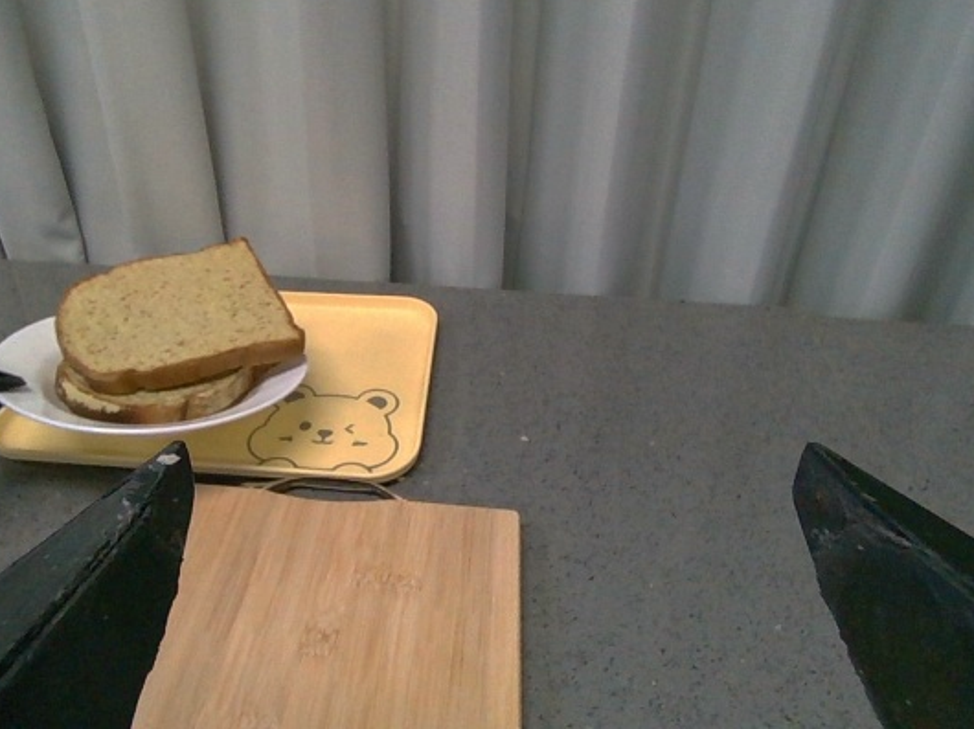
The span of the slice at 173,320 from edge to edge is 141 millimetres.
The real-world distance between the slice at 173,320 and the plate at 26,353 is approximately 108 millimetres.
